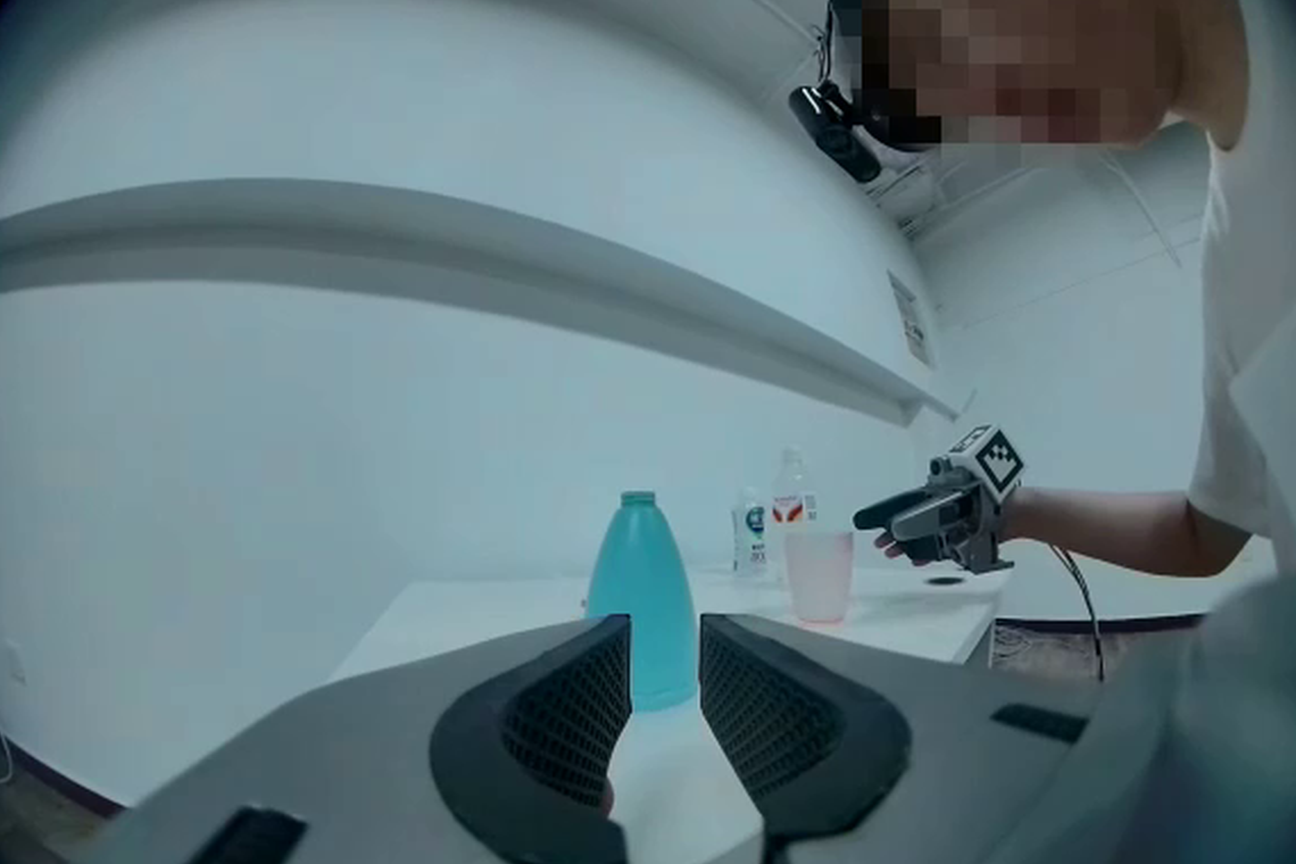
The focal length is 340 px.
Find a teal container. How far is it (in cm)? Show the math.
Location: (640, 578)
Endpoints: (590, 613), (687, 589)
Apparent size = sqrt((687 - 590)^2 + (613 - 589)^2) = 100 px
Physical size ≈ 6.6 cm
Distance from the camera = focal length * physical size / apparent size = 340 * 6.6 / 100 = 22.4 cm
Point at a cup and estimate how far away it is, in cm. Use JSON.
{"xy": [821, 558], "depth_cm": 33.5}
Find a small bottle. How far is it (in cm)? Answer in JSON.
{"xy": [749, 517], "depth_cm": 66.8}
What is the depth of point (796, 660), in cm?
8.1
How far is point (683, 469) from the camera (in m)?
0.92
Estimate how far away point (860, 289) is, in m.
1.47
